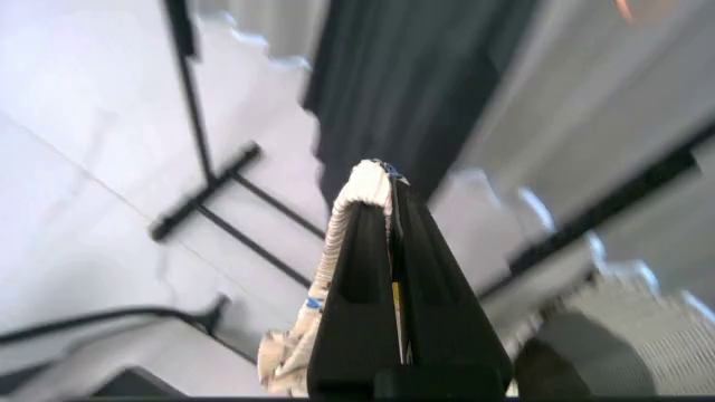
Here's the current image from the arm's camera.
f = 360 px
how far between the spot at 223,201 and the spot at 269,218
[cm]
14.0

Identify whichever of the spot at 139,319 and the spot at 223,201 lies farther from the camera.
spot at 223,201

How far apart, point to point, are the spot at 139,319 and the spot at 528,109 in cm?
114.0

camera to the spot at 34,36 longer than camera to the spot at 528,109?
yes

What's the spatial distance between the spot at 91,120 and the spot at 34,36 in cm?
44.6

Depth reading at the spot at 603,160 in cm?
102.8

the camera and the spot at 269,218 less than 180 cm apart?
yes

